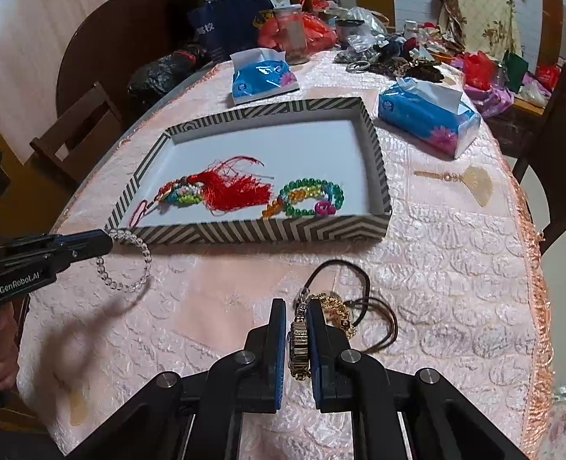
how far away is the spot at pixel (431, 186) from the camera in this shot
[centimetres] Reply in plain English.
Along the camera's viewing axis, the spot at pixel (431, 186) is 24.9 centimetres out.
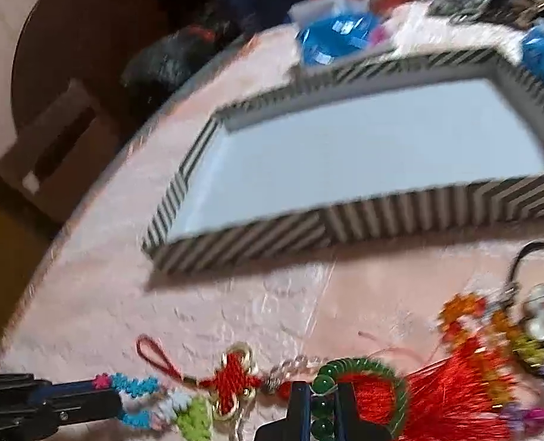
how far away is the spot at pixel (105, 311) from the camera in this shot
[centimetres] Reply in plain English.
Along the camera's viewing axis, the spot at pixel (105, 311) is 31.0 centimetres out.
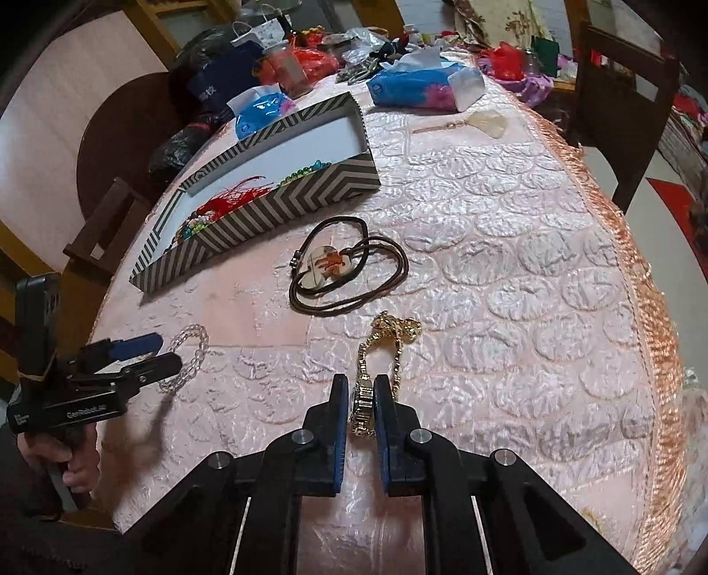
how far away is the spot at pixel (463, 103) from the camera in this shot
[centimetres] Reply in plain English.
Along the camera's viewing axis, the spot at pixel (463, 103) is 23.5 centimetres out.
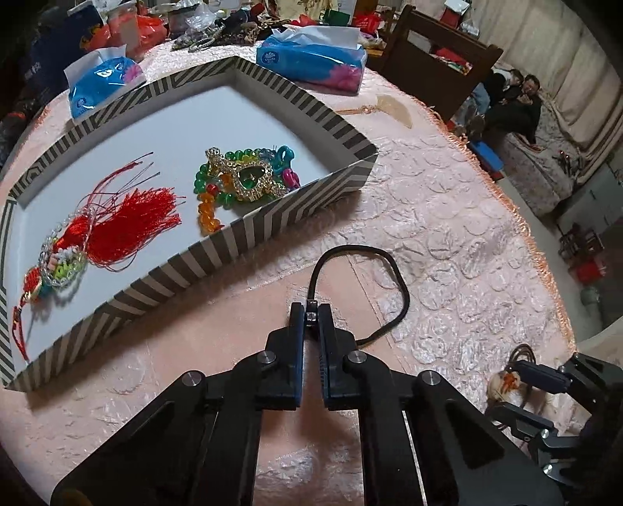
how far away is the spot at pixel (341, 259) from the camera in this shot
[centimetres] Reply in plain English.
Along the camera's viewing axis, the spot at pixel (341, 259) is 14.4 centimetres out.
